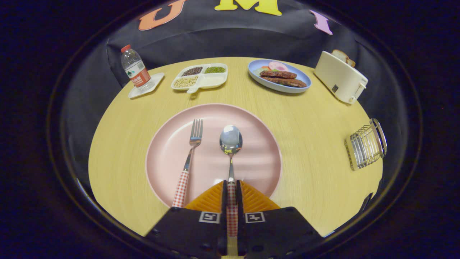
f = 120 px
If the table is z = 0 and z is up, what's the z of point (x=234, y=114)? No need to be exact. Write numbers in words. two centimetres
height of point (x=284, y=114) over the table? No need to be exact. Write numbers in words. zero centimetres
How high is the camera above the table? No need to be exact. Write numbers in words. eighteen centimetres
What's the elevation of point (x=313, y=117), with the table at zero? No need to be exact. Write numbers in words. zero centimetres
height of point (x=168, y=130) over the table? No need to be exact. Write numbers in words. two centimetres
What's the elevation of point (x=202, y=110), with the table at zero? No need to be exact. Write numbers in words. two centimetres
